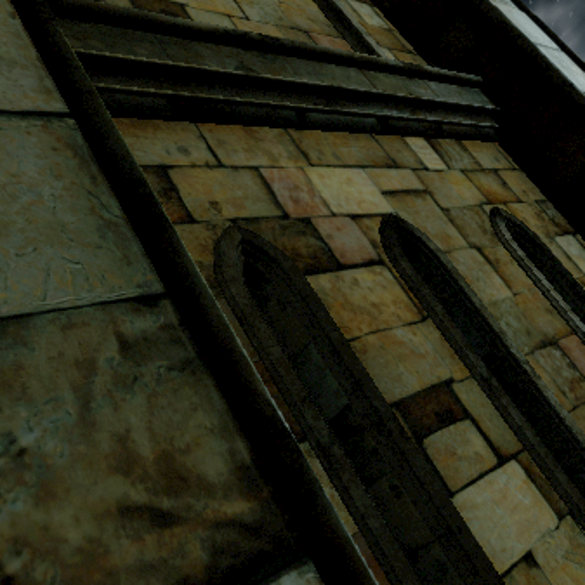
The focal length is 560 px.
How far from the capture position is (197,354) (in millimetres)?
1045

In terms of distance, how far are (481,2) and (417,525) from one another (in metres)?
3.76

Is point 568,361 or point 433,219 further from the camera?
point 433,219

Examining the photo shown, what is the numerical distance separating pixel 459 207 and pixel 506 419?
144cm

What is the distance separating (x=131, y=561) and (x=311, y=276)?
1597mm

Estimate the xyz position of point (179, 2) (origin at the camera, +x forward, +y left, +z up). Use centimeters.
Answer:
(325, 63, 157)

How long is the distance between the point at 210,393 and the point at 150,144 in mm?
1573

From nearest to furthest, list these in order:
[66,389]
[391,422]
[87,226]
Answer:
[66,389]
[87,226]
[391,422]

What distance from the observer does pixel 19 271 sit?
0.98 m

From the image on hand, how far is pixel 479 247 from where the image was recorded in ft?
10.2

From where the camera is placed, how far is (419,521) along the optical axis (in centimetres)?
175

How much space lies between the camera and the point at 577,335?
9.78ft

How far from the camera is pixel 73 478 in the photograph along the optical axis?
785 mm

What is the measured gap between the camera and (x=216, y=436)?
0.95 meters

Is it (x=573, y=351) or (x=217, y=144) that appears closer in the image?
(x=217, y=144)

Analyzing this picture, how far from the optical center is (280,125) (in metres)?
2.88

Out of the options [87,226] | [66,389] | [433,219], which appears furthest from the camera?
[433,219]

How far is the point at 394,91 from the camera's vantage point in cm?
350

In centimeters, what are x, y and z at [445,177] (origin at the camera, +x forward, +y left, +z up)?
(345, -90, 66)

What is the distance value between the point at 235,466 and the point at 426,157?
2.95 meters

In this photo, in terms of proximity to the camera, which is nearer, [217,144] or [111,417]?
[111,417]

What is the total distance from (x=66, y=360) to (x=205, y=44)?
2.22 metres

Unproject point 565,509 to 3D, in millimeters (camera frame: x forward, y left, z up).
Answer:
(2069, -1033, -829)
